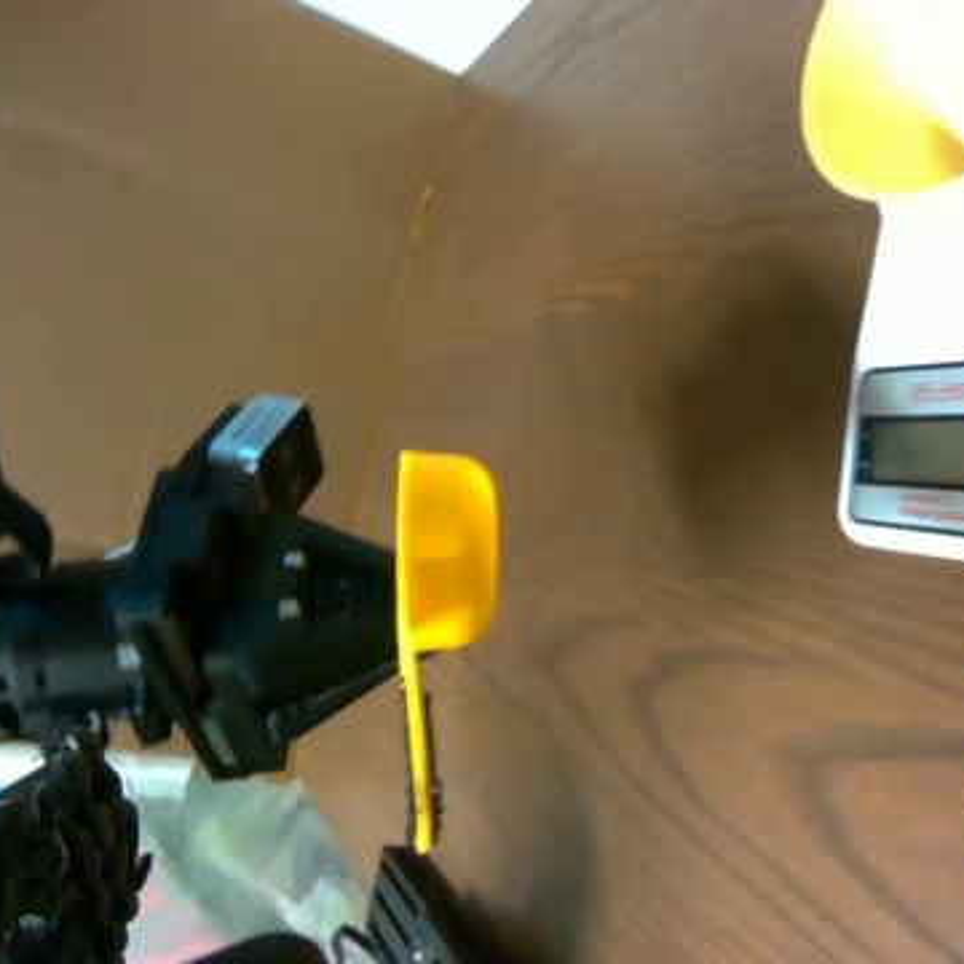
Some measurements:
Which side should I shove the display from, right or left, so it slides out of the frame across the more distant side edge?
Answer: right
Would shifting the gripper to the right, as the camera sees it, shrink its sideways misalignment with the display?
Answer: yes
